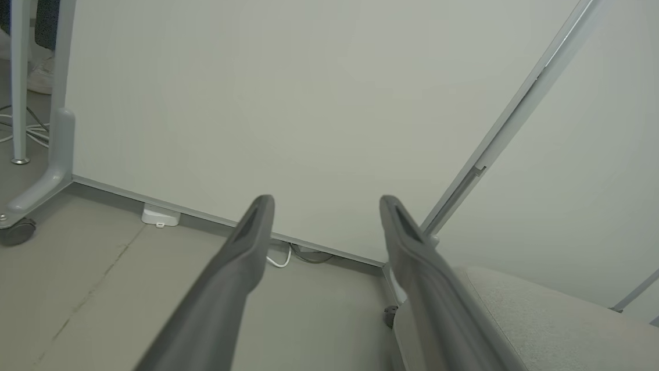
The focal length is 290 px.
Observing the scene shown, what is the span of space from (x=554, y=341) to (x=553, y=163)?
561 millimetres

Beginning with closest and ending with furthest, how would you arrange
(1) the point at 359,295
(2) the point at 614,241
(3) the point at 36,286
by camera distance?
(3) the point at 36,286 → (1) the point at 359,295 → (2) the point at 614,241

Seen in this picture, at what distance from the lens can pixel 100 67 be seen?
23.25 inches

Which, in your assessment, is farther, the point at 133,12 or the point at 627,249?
the point at 627,249

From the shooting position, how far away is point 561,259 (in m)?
1.010

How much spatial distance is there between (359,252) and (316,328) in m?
0.273

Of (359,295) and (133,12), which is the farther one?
(359,295)

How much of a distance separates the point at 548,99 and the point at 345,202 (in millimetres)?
601

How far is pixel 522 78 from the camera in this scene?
2.219 ft

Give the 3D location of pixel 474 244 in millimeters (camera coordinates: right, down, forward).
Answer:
(493, 200, 941)

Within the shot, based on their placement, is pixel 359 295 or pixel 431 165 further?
pixel 359 295

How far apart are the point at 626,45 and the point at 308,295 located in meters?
1.052

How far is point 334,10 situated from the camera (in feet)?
1.892

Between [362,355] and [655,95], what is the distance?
42.26 inches

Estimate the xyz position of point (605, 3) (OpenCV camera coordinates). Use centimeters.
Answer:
(64.2, -42.5, 59.6)

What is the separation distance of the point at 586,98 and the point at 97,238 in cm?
128.4

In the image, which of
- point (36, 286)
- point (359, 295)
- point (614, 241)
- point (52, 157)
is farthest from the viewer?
point (614, 241)

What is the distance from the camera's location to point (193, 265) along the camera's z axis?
2.377 ft

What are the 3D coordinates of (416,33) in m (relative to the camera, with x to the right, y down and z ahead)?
(0.192, -0.335, 0.610)

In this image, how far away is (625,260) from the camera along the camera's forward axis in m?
1.050

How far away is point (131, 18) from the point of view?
55.2 centimetres

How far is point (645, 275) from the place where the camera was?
1114 mm

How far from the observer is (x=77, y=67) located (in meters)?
0.586
